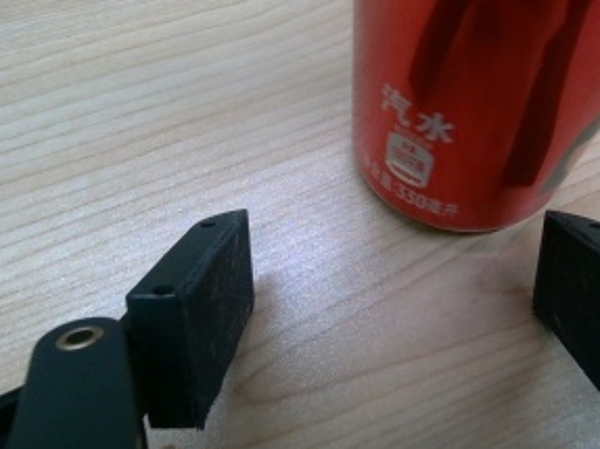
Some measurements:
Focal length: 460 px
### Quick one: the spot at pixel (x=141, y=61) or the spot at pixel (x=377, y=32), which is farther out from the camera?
The spot at pixel (x=141, y=61) is farther.

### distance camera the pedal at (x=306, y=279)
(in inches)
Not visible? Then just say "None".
None

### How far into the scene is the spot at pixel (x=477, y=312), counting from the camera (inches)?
5.4 inches.

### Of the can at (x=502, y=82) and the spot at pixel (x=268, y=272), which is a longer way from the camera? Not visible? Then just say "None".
The spot at pixel (x=268, y=272) lies farther out.

